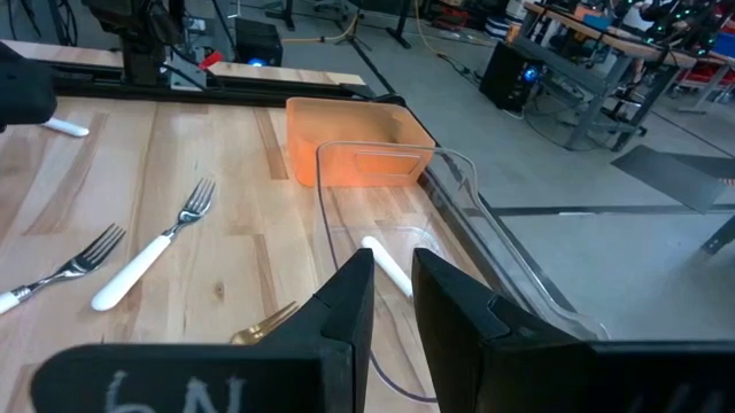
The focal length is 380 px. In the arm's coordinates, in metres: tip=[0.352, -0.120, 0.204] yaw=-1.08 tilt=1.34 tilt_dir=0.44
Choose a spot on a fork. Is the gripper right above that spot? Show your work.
Fork: pixel (113, 291)
Going straight down, the gripper lands: below the picture
Offset right in the picture ≈ -0.176 m
Offset up in the picture ≈ 0.125 m
Picture right, in the arm's axes = (cos(yaw), sin(yaw)) = (cos(-1.08), sin(-1.08)) = (0.471, -0.882)
Picture up, in the arm's axes = (-sin(yaw), cos(yaw)) = (0.882, 0.471)
Move = offset right * picture right + offset up * picture up = -0.176 * (0.471, -0.882) + 0.125 * (0.882, 0.471) = (0.027, 0.214) m
Target = tip + move = (0.352, -0.120) + (0.027, 0.214) = (0.379, 0.094) m
Length of the move = sqrt(0.027^2 + 0.214^2) = 0.216 m
Lined up (within 0.02 m)? 0.216 >= 0.02, so no
